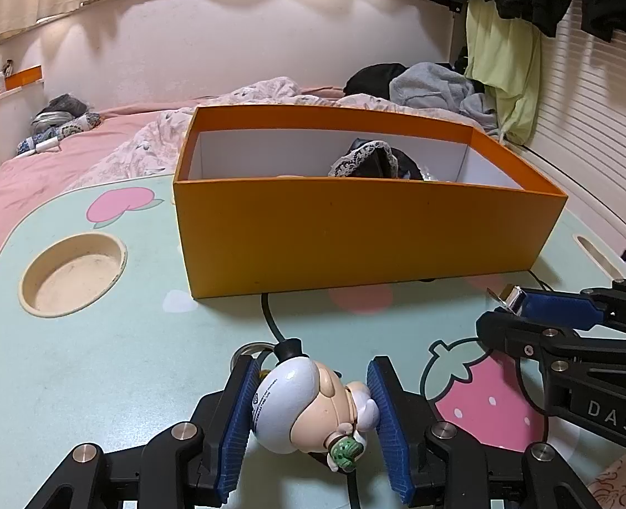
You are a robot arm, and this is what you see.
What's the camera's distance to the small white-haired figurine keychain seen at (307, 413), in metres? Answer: 0.092 metres.
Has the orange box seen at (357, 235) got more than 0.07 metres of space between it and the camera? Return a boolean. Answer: True
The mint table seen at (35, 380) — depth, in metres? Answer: 0.116 metres.
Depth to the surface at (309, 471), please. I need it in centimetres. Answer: 10.9 centimetres.
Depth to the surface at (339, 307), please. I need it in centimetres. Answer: 17.9 centimetres.
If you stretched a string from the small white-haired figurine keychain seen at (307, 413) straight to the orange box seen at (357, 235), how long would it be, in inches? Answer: 3.8 inches.
